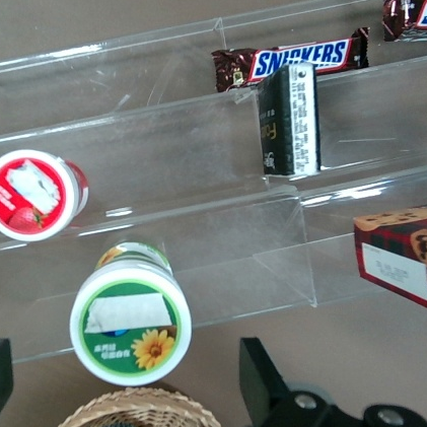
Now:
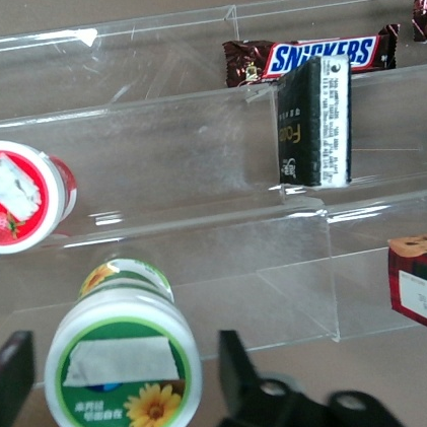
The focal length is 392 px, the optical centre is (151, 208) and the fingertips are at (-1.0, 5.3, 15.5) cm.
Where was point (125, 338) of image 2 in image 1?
[129, 295]
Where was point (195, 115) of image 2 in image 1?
[187, 118]
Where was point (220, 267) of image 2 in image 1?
[211, 246]
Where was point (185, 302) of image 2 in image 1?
[183, 278]
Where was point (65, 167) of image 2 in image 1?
[77, 169]
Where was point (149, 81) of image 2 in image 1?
[148, 89]
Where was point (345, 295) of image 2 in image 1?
[320, 267]
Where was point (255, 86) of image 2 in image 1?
[240, 90]
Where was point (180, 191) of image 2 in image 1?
[177, 185]
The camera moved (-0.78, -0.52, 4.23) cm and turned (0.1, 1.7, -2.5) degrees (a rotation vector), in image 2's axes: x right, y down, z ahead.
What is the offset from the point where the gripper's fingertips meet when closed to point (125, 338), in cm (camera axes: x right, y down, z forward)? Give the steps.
Match in image 1: (129, 295)
Lens distortion: small
Corrected for the turn = (129, 295) rotated by (-0.1, -1.7, 2.5) degrees = (113, 295)
Shift in y = 295 - 338 = -43 px
Pixels from centre = 295 - 208 = 87 px
Depth = (focal length * move down - pixels from centre * move ahead) / shift = (392 * (-0.52) - 87 * 4.23) / (-43) = (-203.84 - 368.01) / (-43) = -571.85 / (-43) = 13.3 cm
Right of the camera = (x - centre x) * depth / focal length = (125 - 151) * 13.3 / 392 = -0.9 cm
Down from the camera = (y - centre y) * depth / focal length = (338 - 208) * 13.3 / 392 = 4.4 cm
Offset = (right, down, depth) - fingertips = (-0.9, 4.4, 13.3) - (-1.0, 5.3, 15.5) = (0.1, -0.9, -2.2) cm
Between the fingers? maybe
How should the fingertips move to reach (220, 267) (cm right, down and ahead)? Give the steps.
Match in image 1: (211, 246)
Lens distortion: small
Corrected for the turn = (211, 246) rotated by (-0.1, -1.7, 2.5) degrees = (197, 249)
Shift in x = 197 - 220 = -23 px
Pixels from centre = 197 - 151 = 46 px
Depth = (focal length * move right - pixels from centre * move ahead) / shift = (392 * (-0.78) - 46 * 4.23) / (-23) = (-305.76 - 194.58) / (-23) = -500.34 / (-23) = 21.8 cm
Right of the camera = (x - centre x) * depth / focal length = (220 - 151) * 21.8 / 392 = 3.8 cm
Down from the camera = (y - centre y) * depth / focal length = (267 - 208) * 21.8 / 392 = 3.3 cm
Offset = (right, down, depth) - fingertips = (3.8, 3.3, 21.8) - (-1.0, 5.3, 15.5) = (4.8, -2.0, 6.3) cm
Between the fingers? no
